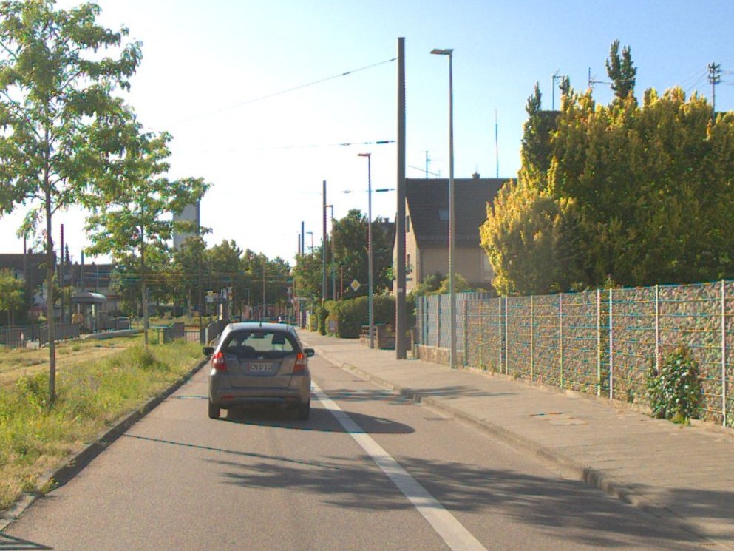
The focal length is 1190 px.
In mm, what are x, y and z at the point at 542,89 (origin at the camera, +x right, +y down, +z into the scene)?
(4538, -4569, 31425)

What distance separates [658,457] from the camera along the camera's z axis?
43.6 feet

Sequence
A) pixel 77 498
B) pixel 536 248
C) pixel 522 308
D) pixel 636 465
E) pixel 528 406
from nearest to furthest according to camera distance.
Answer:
pixel 77 498 → pixel 636 465 → pixel 528 406 → pixel 522 308 → pixel 536 248

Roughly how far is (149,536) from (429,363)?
92.0 feet

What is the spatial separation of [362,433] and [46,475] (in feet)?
22.1

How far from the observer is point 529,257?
3138 centimetres

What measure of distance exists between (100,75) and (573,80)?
17.3m

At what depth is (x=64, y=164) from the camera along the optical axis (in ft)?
54.7

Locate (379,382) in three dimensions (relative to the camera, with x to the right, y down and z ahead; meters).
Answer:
(0.33, 2.65, 30.93)

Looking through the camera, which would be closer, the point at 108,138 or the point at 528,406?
the point at 108,138

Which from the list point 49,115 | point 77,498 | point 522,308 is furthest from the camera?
point 522,308

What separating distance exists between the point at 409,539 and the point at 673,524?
2.44 m

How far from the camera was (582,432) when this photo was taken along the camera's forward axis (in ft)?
53.1

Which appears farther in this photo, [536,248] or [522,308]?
[536,248]

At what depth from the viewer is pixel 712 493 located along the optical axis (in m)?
10.9

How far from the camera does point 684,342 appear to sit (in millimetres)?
17053

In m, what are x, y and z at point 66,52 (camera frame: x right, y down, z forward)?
(-4.39, -3.11, 17.38)

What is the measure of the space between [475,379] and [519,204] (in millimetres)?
5172

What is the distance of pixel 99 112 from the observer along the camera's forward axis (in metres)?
17.1

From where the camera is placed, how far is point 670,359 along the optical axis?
17381 millimetres

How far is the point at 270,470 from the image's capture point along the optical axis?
12812mm

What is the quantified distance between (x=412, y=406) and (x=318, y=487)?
11363 mm
